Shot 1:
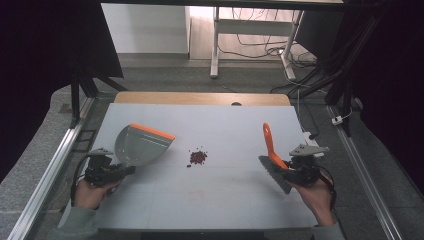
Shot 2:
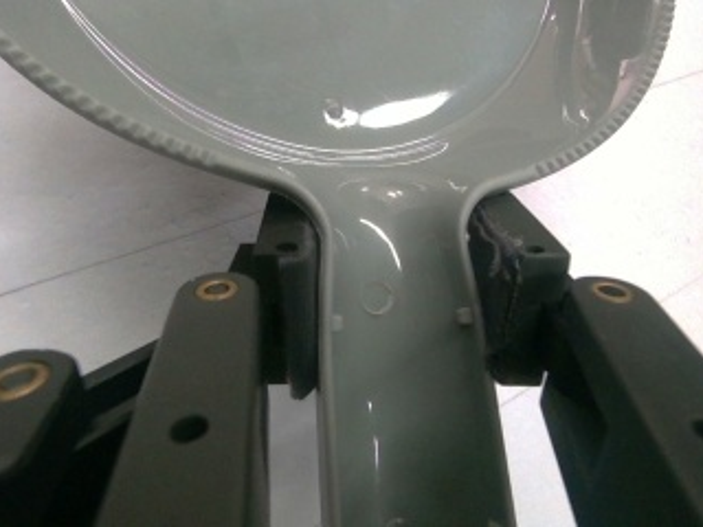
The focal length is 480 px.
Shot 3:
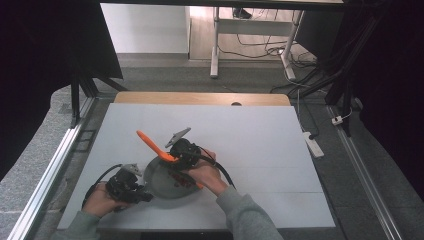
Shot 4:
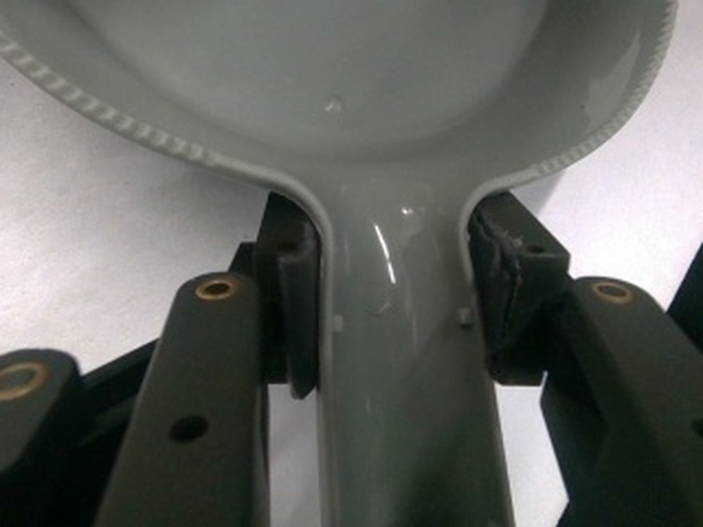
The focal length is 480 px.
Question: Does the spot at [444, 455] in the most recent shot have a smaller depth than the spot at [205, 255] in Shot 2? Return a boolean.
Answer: True

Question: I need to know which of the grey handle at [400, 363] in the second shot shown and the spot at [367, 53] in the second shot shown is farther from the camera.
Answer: The spot at [367, 53] in the second shot shown.

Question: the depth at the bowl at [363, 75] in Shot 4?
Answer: About 0.115 m.

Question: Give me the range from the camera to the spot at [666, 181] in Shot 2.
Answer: About 0.221 m.

